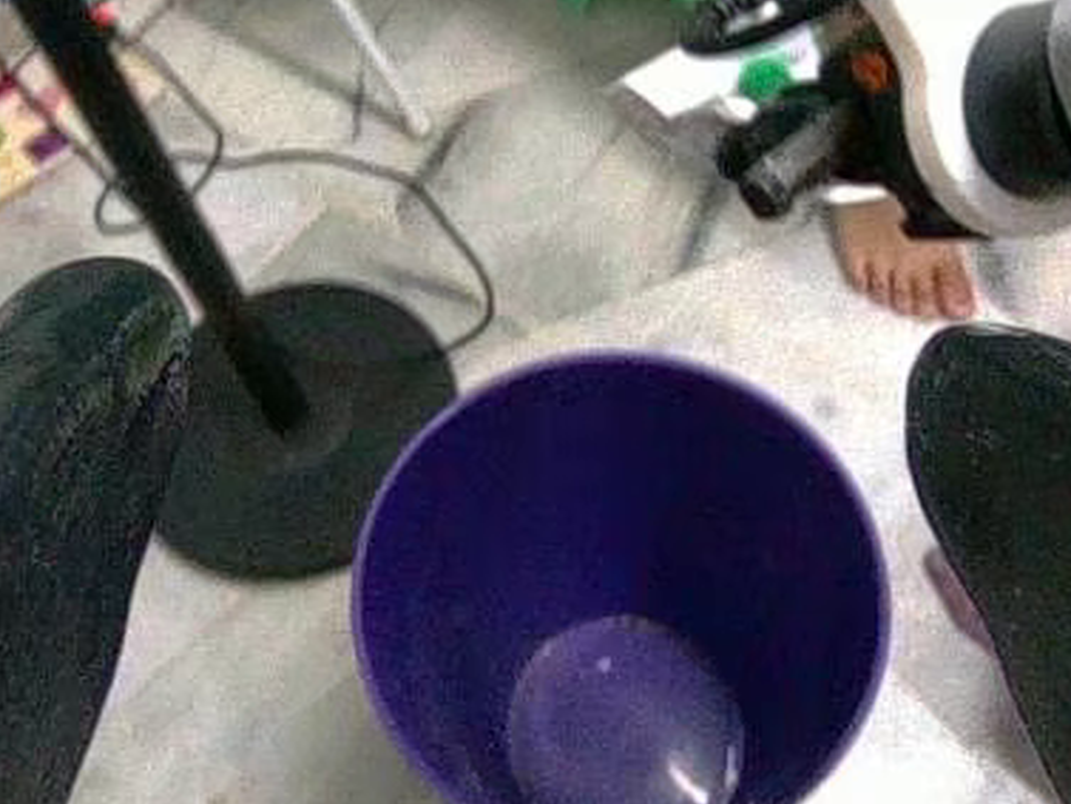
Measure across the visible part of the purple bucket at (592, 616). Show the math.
True size ≈ 26.1 cm
Edges: (371, 691), (870, 524)
Size in the image = √((870 − 371)² + (691 − 524)²) = 526 px
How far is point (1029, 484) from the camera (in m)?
0.085
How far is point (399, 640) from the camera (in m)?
0.628
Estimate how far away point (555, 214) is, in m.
1.070
